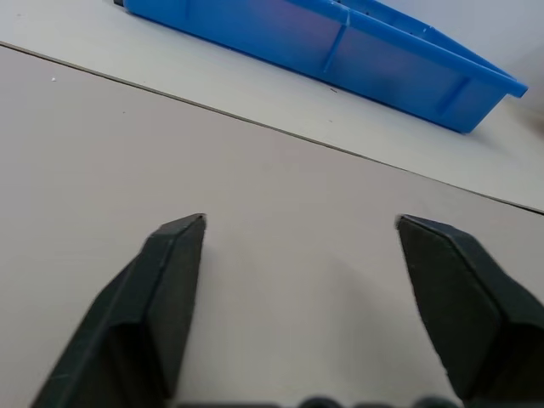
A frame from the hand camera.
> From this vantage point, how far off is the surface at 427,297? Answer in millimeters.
The depth is 82mm.
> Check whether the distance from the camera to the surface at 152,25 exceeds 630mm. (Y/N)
N
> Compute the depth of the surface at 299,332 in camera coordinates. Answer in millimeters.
I'd say 101mm.
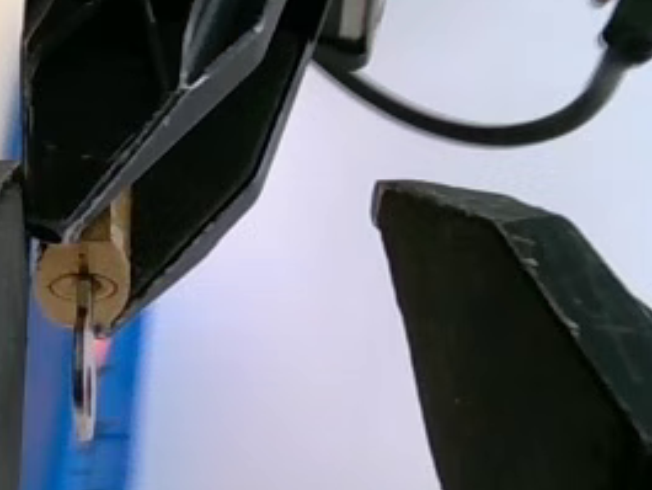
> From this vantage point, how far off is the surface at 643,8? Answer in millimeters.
The depth is 168mm.
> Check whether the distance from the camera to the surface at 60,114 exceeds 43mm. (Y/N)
Y
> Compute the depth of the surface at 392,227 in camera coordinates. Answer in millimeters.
I'd say 114mm.
